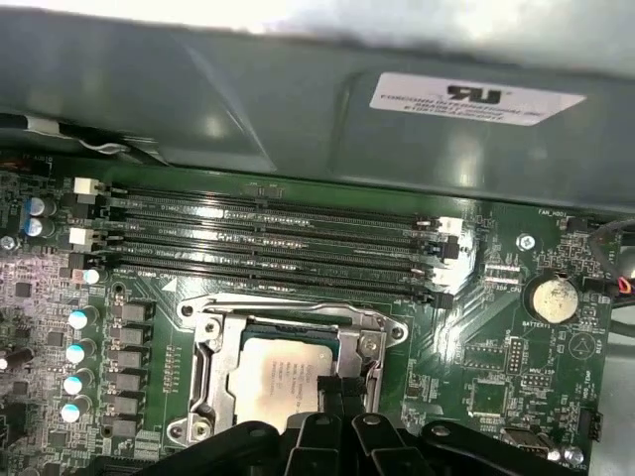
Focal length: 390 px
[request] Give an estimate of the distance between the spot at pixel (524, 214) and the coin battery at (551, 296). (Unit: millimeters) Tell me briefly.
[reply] About 38 mm.
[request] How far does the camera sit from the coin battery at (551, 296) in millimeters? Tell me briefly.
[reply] Looks like 172 mm.
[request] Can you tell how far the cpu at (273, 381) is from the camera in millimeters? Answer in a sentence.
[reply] The camera is 172 mm from the cpu at (273, 381).
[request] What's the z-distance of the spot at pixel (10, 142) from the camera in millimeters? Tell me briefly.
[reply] 157 mm.
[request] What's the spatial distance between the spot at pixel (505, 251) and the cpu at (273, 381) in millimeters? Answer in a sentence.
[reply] The distance is about 120 mm.
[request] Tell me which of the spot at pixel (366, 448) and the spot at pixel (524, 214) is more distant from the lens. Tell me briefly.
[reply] The spot at pixel (524, 214), I'd say.
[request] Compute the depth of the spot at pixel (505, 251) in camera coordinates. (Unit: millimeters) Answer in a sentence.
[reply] That's 178 mm.
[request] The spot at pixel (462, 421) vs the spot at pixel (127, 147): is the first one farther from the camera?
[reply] yes
